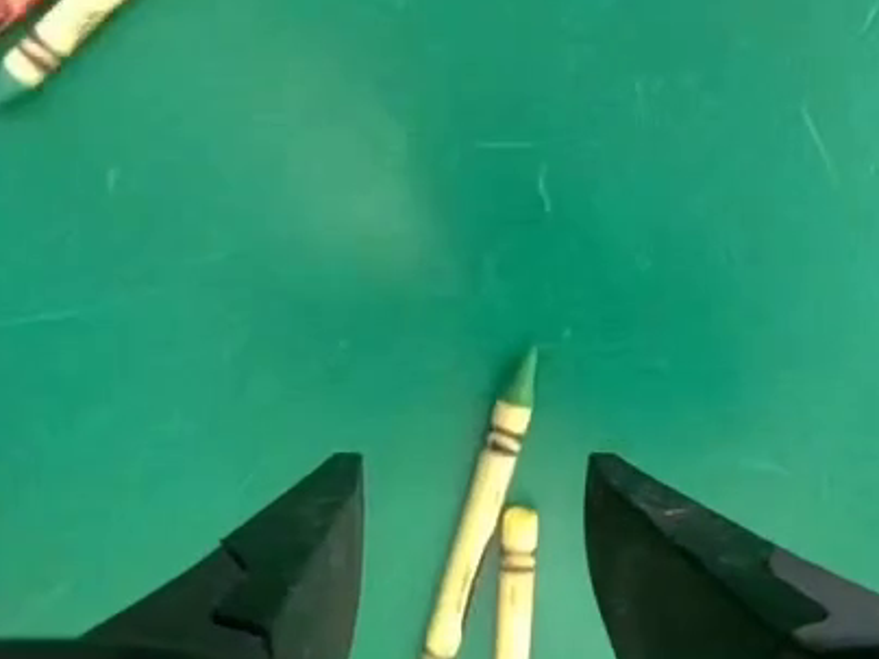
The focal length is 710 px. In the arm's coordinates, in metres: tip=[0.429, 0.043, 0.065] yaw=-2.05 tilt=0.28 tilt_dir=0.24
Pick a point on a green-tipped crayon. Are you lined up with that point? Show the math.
Green-tipped crayon: at (479, 529)
Going straight down, the gripper lands at: (512, 416)
Error right in the picture ≈ -0.008 m
Error up in the picture ≈ -0.029 m
Picture right, in the arm's axes = (cos(yaw), sin(yaw)) = (cos(-2.05), sin(-2.05)) = (-0.461, -0.887)
Picture up, in the arm's axes = (-sin(yaw), cos(yaw)) = (0.887, -0.461)
Move = error right × picture right + error up × picture up = -0.008 × (-0.461, -0.887) + (-0.029) × (0.887, -0.461) = (-0.022, 0.020) m
New position = tip + move = (0.429, 0.043) + (-0.022, 0.020) = (0.407, 0.063) m
Distance to move = √((-0.022)² + 0.020²) = 0.030 m
Lined up (within 0.02 m)? 0.030 ≥ 0.02, so no
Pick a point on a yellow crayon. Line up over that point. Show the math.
Yellow crayon: at (508, 627)
Going straight down, the gripper lands at: (512, 416)
Error right in the picture ≈ 0.000 m
Error up in the picture ≈ -0.053 m
Picture right, in the arm's axes = (cos(yaw), sin(yaw)) = (cos(-2.05), sin(-2.05)) = (-0.461, -0.887)
Picture up, in the arm's axes = (-sin(yaw), cos(yaw)) = (0.887, -0.461)
Move = error right × picture right + error up × picture up = 0.000 × (-0.461, -0.887) + (-0.053) × (0.887, -0.461) = (-0.047, 0.024) m
New position = tip + move = (0.429, 0.043) + (-0.047, 0.024) = (0.382, 0.067) m
Distance to move = √((-0.047)² + 0.024²) = 0.053 m
Lined up to begin with (within 0.02 m)? 0.053 ≥ 0.02, so no
